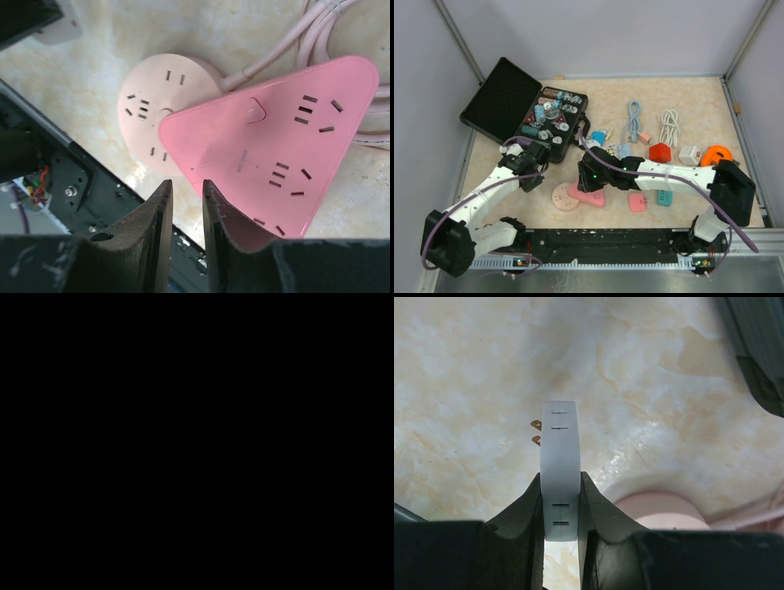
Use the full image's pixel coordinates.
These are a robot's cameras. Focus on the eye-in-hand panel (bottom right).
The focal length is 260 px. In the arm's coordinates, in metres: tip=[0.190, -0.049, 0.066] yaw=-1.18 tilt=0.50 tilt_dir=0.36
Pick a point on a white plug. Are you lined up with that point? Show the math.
White plug: at (561, 449)
Where the gripper would land: (563, 477)
Offset right in the picture ≈ -0.001 m
Offset up in the picture ≈ 0.031 m
Picture right, in the arm's axes = (cos(yaw), sin(yaw)) = (cos(-1.18), sin(-1.18)) = (0.381, -0.925)
Picture up, in the arm's axes = (-sin(yaw), cos(yaw)) = (0.925, 0.381)
Move = offset right × picture right + offset up × picture up = -0.001 × (0.381, -0.925) + 0.031 × (0.925, 0.381) = (0.028, 0.013) m
Target = tip + move = (0.190, -0.049) + (0.028, 0.013) = (0.218, -0.036) m
Distance to move = √(0.028² + 0.013²) = 0.031 m
Lined up (within 0.02 m)? 0.031 ≥ 0.02, so no
